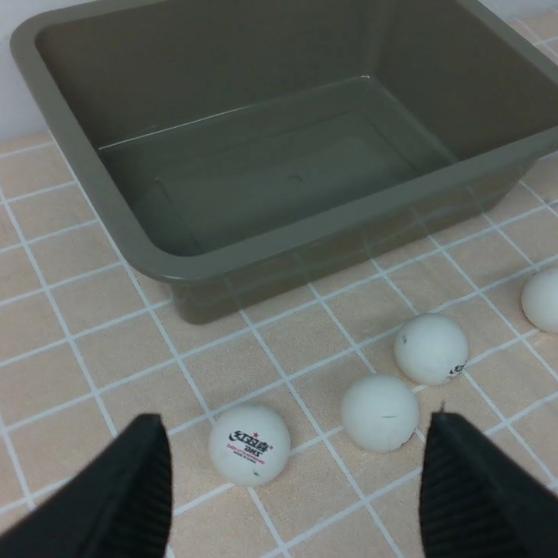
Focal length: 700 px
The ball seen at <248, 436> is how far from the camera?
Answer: 0.317 meters
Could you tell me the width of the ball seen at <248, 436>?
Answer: 0.038 meters
